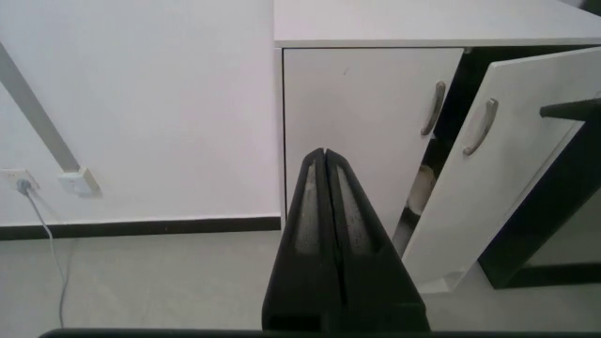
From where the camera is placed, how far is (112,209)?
96.0 centimetres

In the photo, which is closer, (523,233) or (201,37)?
(201,37)

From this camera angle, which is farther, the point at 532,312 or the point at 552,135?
the point at 532,312

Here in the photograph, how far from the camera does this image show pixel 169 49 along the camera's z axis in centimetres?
64.1

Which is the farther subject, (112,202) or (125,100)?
(112,202)

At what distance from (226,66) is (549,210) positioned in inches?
32.29

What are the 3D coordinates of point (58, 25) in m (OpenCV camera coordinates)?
(-0.469, -0.286, 0.595)

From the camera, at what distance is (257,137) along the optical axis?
80.9cm

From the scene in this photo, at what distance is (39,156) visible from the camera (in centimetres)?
80.5

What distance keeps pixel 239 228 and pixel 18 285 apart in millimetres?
672

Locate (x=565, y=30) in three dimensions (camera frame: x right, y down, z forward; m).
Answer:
(0.362, -0.195, 0.419)

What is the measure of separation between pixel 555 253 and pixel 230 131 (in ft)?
3.003

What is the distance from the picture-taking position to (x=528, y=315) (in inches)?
36.03

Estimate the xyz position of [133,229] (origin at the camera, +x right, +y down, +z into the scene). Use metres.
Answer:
(-0.550, 0.186, 1.015)

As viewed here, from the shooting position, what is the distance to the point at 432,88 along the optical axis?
436 millimetres

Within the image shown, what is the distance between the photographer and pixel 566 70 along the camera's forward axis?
0.435 meters

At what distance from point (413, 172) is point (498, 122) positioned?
15.1 centimetres

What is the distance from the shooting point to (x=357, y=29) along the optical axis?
393 mm

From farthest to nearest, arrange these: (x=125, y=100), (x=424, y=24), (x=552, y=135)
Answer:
1. (x=125, y=100)
2. (x=552, y=135)
3. (x=424, y=24)

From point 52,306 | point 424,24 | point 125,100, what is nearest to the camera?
point 424,24

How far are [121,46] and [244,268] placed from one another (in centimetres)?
68.7

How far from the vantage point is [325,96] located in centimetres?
42.6

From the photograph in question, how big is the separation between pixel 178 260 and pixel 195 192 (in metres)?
0.240
